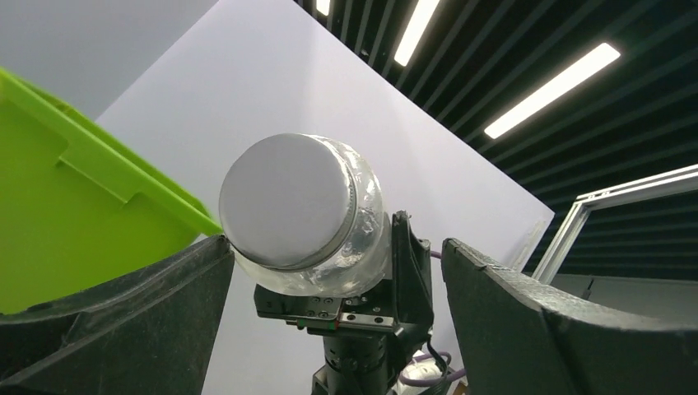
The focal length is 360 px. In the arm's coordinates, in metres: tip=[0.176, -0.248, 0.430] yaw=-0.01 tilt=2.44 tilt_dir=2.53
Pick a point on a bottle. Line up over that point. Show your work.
Bottle: pixel (306, 221)
Spot straight below the gripper: (310, 276)
Gap right in the picture ≈ -0.010 m
Gap up in the picture ≈ -0.022 m (measured in the arm's xy plane; from this camera angle, the point appears above the landing spot)
Picture right, in the arm's axes = (cos(yaw), sin(yaw)) = (cos(-0.01), sin(-0.01)) = (1.000, -0.010)
Picture up, in the arm's axes = (-sin(yaw), cos(yaw)) = (0.010, 1.000)
Move = gap right × picture right + gap up × picture up = -0.010 × (1.000, -0.010) + (-0.022) × (0.010, 1.000) = (-0.010, -0.022) m
Target = tip + move = (0.176, -0.248) + (-0.010, -0.022) = (0.166, -0.270) m
Distance to move = √((-0.010)² + (-0.022)²) = 0.024 m
Lined up to begin with (within 0.02 m)? 0.024 ≥ 0.02, so no
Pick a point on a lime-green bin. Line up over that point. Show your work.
Lime-green bin: pixel (98, 216)
Spot straight below the gripper: (310, 276)
Gap right in the picture ≈ -0.264 m
Gap up in the picture ≈ 0.224 m
Picture right, in the arm's axes = (cos(yaw), sin(yaw)) = (cos(-0.01), sin(-0.01)) = (1.000, -0.010)
Picture up, in the arm's axes = (-sin(yaw), cos(yaw)) = (0.010, 1.000)
Move = gap right × picture right + gap up × picture up = -0.264 × (1.000, -0.010) + 0.224 × (0.010, 1.000) = (-0.262, 0.227) m
Target = tip + move = (0.176, -0.248) + (-0.262, 0.227) = (-0.086, -0.021) m
Distance to move = √((-0.262)² + 0.227²) = 0.347 m
Lined up to begin with (within 0.02 m)? 0.347 ≥ 0.02, so no
